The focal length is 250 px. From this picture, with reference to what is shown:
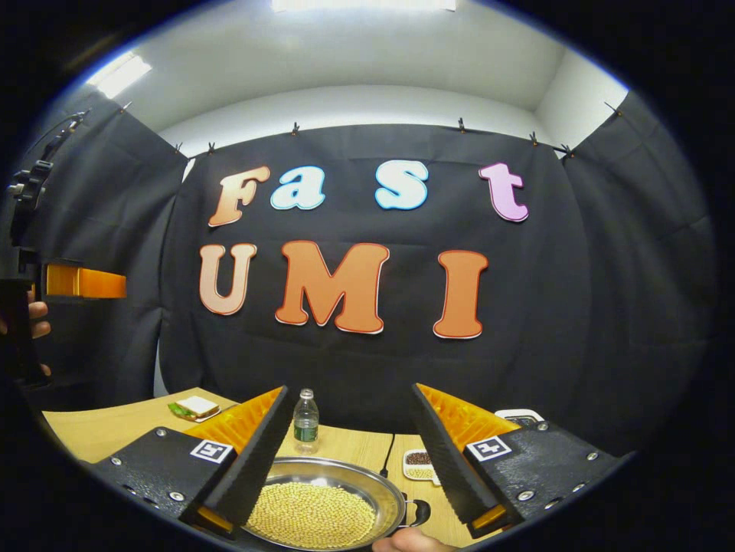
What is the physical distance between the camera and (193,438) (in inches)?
2.27

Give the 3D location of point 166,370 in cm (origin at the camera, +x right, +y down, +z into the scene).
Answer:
(-89.2, 48.2, 74.2)

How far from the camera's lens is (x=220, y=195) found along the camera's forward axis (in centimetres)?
86.7

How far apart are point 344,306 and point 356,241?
226 mm

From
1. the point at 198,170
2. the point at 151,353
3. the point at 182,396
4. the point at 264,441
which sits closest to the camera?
the point at 264,441

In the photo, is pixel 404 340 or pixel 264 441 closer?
pixel 264 441

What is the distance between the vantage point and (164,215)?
80.7 cm

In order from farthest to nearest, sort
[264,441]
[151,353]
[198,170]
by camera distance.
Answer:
[198,170] > [151,353] > [264,441]

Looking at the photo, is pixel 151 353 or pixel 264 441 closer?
pixel 264 441

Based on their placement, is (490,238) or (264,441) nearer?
(264,441)

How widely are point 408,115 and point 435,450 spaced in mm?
1318

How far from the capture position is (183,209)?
0.855m

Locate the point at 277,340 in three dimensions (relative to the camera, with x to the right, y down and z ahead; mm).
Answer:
(-293, 239, 746)

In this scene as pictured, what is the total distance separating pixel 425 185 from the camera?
76.0 cm

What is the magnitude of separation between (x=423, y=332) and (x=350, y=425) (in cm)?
43.6

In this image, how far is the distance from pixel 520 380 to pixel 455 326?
341 mm

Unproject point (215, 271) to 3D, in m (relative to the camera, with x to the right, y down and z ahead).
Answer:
(-0.569, -0.021, 0.801)

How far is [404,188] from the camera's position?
0.761 metres

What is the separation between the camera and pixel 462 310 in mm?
682

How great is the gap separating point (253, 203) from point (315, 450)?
96.1 centimetres

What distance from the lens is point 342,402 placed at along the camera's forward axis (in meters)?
0.699

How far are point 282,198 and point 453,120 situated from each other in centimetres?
91.3

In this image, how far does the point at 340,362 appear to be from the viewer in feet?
2.347
